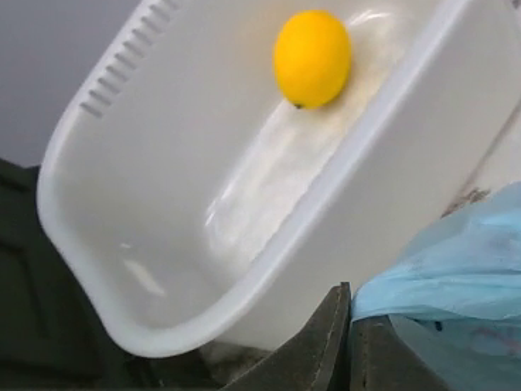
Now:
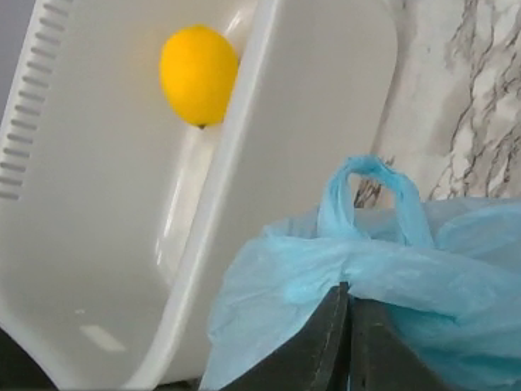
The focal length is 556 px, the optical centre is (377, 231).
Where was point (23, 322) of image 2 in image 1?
[72, 236]
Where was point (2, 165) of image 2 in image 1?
[99, 80]
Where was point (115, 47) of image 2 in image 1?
[242, 6]
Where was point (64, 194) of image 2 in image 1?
[144, 128]
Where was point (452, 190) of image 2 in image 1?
out of view
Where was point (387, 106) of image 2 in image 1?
[495, 140]
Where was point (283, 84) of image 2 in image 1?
[438, 78]
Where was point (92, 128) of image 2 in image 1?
[193, 74]
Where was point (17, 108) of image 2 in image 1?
[134, 31]
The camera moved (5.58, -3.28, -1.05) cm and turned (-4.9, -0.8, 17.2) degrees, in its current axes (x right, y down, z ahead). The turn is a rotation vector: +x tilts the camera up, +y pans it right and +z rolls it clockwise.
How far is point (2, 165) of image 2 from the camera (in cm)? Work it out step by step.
Match in image 1: (99, 80)
Lens distortion: too large to triangulate
Depth by eye ≈ 43.5 cm
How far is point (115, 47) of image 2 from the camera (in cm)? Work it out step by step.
Match in image 1: (242, 6)
Lens distortion: small
Corrected for the turn = (242, 6) rotated by (4.9, 0.8, -17.2) degrees = (176, 2)
Parallax in x = 176 - 115 = 61 px
Pixels from centre = 176 - 377 = -201 px
Depth = (focal length * move right - pixels from centre * move ahead) / parallax = (556 * 5.58 - (-201) * (-1.05)) / 61 = (3102.48 - 211.05) / 61 = 2891.43 / 61 = 47.4 cm
